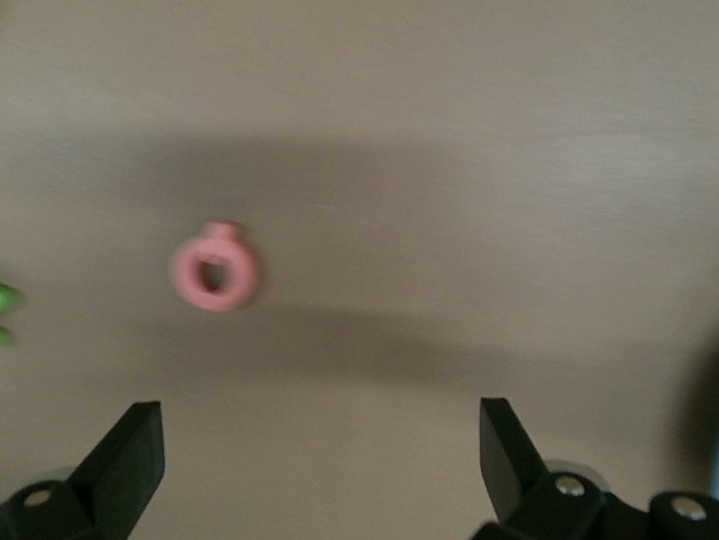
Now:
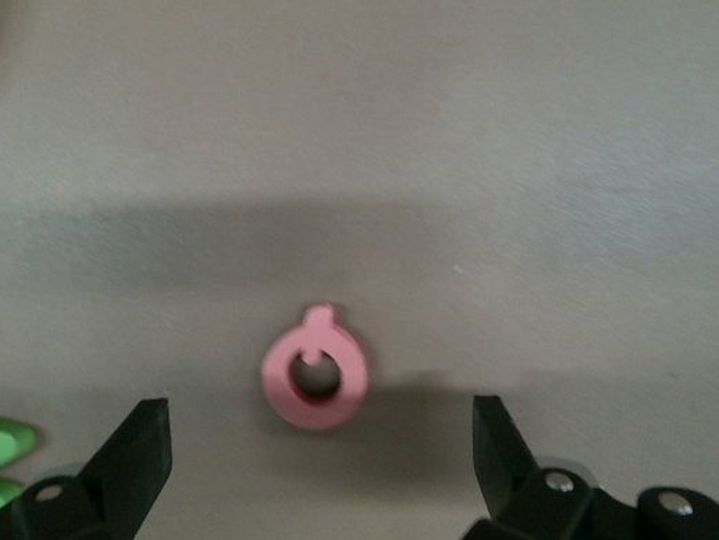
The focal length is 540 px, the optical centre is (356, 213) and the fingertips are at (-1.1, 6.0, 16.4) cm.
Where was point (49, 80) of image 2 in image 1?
[36, 28]
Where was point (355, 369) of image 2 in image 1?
[248, 273]
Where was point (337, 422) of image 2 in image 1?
[228, 307]
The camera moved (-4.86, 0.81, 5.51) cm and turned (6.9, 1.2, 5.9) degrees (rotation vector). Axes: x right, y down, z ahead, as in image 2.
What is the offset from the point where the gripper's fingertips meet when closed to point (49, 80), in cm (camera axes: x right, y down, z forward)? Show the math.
Match in image 1: (36, 28)
Lens distortion: small
Without the rotation = (36, 28) rotated by (-6.9, -1.2, -5.9) degrees = (16, 130)
Shift in y = 130 - 80 = 50 px
Pixels from centre = 130 - 213 = -83 px
Depth = (focal length * move down - pixels from centre * move ahead) / shift = (540 * 0.81 - (-83) * 5.51) / 50 = (437.4 - (-457.33)) / 50 = 894.73 / 50 = 17.9 cm
Right of the camera ~ -10.3 cm
Down from the camera ~ -4.5 cm
Offset = (right, down, depth) - fingertips = (-10.3, -4.5, 17.9) - (-1.1, 6.0, 16.4) = (-9.2, -10.5, 1.5) cm
Between the fingers? no
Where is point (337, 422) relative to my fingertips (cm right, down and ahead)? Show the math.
Match in image 1: (228, 307)
Lens distortion: small
Without the rotation = (228, 307) rotated by (-6.9, -1.2, -5.9) degrees = (226, 390)
Shift in x = 226 - 337 = -111 px
Pixels from centre = 226 - 356 = -130 px
Depth = (focal length * move right - pixels from centre * move ahead) / shift = (540 * (-4.86) - (-130) * 5.51) / (-111) = (-2624.4 - (-716.3)) / (-111) = -1908.1 / (-111) = 17.2 cm
Right of the camera = (x - centre x) * depth / focal length = (337 - 356) * 17.2 / 540 = -0.6 cm
Down from the camera = (y - centre y) * depth / focal length = (422 - 213) * 17.2 / 540 = 6.7 cm
Offset = (right, down, depth) - fingertips = (-0.6, 6.7, 17.2) - (-1.1, 6.0, 16.4) = (0.5, 0.7, 0.8) cm
Between the fingers? maybe
